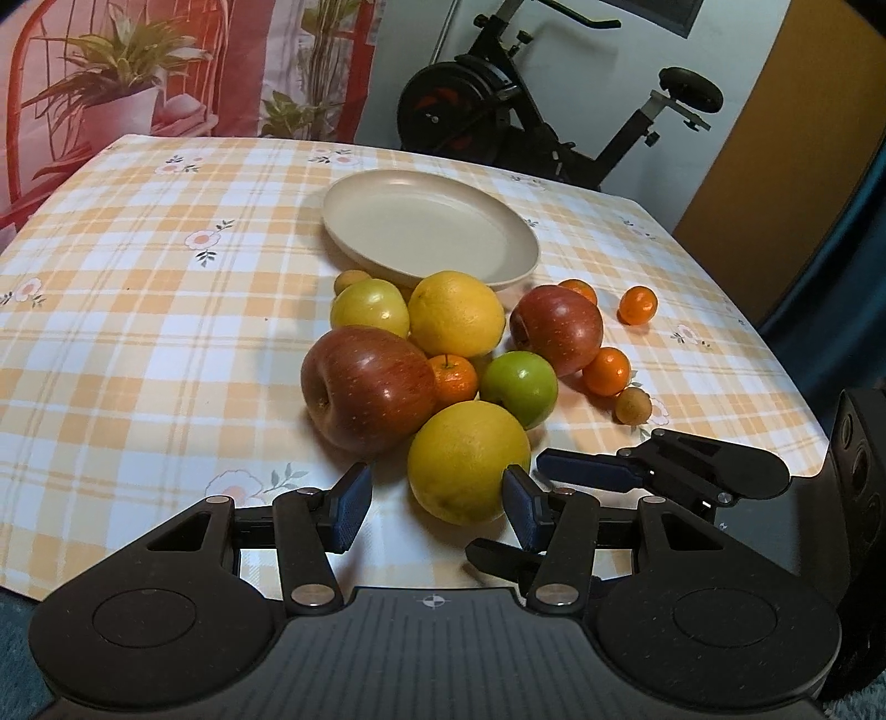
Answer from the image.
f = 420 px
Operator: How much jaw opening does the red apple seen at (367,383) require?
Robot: 6.2 cm
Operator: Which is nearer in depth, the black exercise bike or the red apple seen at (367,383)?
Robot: The red apple
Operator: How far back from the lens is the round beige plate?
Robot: 36.3 cm
